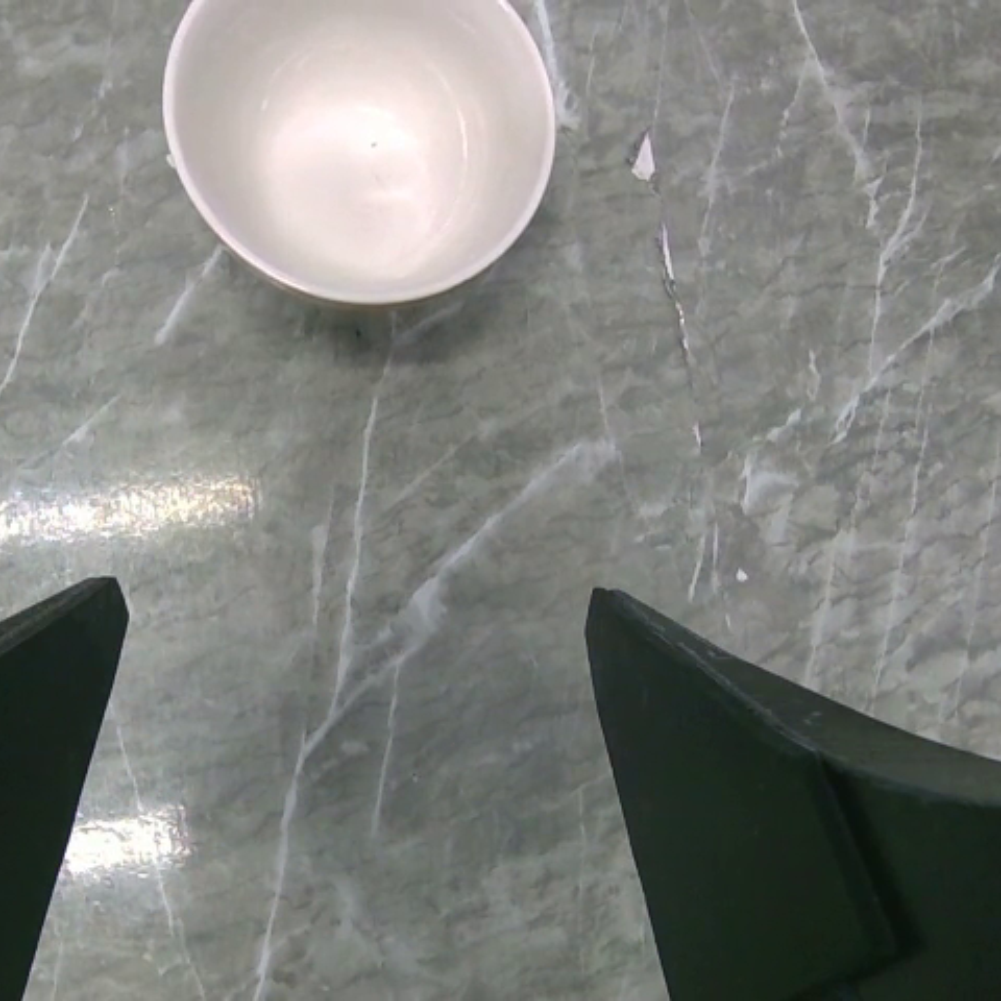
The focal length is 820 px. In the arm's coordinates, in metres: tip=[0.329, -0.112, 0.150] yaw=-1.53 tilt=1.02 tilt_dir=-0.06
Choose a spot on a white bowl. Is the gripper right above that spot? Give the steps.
White bowl: at (361, 144)
Spot straight below the gripper: (309, 606)
Offset right in the image ≈ 0.014 m
Offset up in the image ≈ 0.164 m
Image right, in the arm's axes = (cos(yaw), sin(yaw)) = (cos(-1.53), sin(-1.53)) = (0.041, -0.999)
Image up, in the arm's axes = (-sin(yaw), cos(yaw)) = (0.999, 0.041)
Move = offset right × image right + offset up × image up = 0.014 × (0.041, -0.999) + 0.164 × (0.999, 0.041) = (0.164, -0.007) m
Goal = tip + move = (0.329, -0.112) + (0.164, -0.007) = (0.493, -0.119) m
Distance to move = √(0.164² + (-0.007)²) = 0.164 m
Lined up (within 0.02 m)? 0.164 ≥ 0.02, so no
